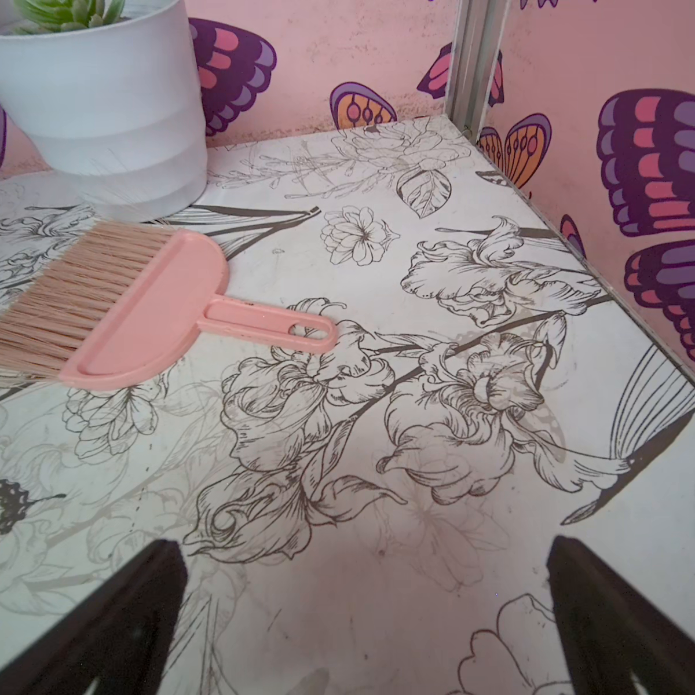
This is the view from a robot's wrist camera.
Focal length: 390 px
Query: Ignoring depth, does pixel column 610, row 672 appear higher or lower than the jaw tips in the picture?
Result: lower
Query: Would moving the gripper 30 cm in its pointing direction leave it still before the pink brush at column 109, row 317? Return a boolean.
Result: false
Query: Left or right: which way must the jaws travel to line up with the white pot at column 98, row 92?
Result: left
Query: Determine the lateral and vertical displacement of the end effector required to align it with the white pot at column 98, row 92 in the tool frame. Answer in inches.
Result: left 5.9 in; up 4.2 in
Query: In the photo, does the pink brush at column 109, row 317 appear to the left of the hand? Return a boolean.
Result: true
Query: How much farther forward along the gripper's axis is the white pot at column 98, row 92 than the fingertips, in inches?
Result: 7.4 in
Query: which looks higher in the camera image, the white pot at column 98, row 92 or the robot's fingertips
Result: the white pot at column 98, row 92
